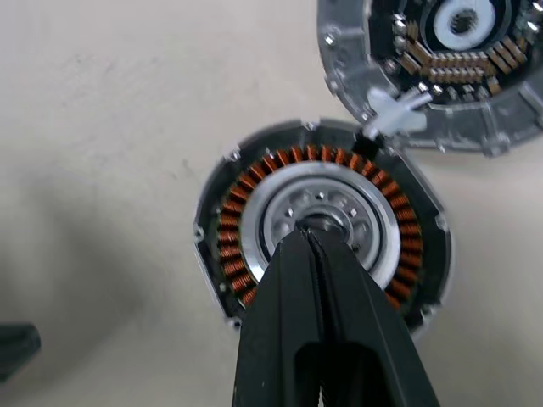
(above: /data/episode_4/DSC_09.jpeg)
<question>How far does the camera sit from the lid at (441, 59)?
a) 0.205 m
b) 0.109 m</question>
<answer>b) 0.109 m</answer>
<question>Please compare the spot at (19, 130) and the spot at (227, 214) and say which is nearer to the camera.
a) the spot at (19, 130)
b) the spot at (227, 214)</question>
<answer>b) the spot at (227, 214)</answer>
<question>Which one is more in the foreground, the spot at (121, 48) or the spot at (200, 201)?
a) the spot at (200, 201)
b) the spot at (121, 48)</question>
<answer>a) the spot at (200, 201)</answer>
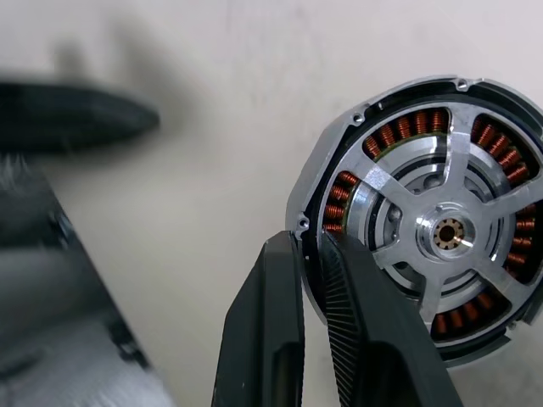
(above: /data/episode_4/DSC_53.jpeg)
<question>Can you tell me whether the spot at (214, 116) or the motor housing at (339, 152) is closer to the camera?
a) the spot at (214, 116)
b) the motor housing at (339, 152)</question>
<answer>b) the motor housing at (339, 152)</answer>
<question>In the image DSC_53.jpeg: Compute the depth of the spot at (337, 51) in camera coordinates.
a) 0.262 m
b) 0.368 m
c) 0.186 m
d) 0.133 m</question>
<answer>c) 0.186 m</answer>
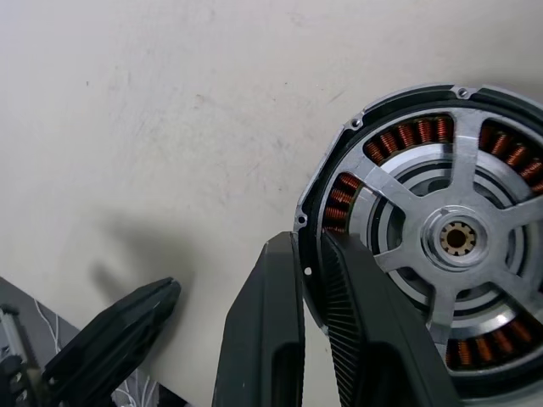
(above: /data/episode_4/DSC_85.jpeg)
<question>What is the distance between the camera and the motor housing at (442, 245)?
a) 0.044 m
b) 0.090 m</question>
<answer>b) 0.090 m</answer>
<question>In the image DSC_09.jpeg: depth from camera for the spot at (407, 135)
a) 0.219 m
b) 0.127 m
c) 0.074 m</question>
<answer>b) 0.127 m</answer>
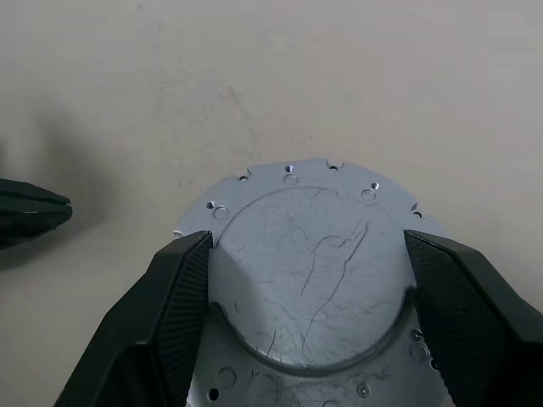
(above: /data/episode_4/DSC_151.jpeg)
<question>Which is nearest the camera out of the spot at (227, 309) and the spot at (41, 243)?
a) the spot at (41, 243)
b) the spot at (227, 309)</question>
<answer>b) the spot at (227, 309)</answer>
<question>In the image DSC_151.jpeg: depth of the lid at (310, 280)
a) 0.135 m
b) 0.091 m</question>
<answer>b) 0.091 m</answer>
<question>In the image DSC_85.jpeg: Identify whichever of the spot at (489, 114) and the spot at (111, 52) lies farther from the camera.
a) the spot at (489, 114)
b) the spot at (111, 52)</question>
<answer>b) the spot at (111, 52)</answer>
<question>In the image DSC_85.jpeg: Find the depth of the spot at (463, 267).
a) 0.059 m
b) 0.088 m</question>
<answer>b) 0.088 m</answer>
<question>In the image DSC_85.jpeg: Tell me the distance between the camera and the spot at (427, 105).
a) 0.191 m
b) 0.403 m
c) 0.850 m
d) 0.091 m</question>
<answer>d) 0.091 m</answer>
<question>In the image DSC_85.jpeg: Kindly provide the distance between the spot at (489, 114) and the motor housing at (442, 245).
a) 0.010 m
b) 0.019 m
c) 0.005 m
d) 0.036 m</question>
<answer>d) 0.036 m</answer>
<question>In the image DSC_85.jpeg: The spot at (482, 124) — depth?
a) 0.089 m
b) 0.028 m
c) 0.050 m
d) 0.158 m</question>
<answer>a) 0.089 m</answer>
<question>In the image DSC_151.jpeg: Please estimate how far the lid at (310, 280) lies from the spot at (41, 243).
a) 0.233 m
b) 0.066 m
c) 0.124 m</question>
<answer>c) 0.124 m</answer>
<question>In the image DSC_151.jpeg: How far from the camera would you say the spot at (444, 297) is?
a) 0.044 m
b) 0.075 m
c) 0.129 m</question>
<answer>b) 0.075 m</answer>
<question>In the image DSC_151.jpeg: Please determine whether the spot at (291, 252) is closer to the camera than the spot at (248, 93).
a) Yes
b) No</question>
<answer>a) Yes</answer>
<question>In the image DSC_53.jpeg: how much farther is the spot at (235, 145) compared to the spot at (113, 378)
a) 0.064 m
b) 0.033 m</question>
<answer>b) 0.033 m</answer>
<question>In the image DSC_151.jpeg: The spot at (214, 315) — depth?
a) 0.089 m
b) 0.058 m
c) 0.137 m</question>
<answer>a) 0.089 m</answer>
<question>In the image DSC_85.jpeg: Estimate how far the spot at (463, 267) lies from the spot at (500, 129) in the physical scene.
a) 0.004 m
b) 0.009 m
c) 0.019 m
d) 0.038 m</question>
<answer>d) 0.038 m</answer>
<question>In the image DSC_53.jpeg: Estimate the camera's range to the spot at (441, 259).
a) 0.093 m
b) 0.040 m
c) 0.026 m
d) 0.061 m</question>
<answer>a) 0.093 m</answer>
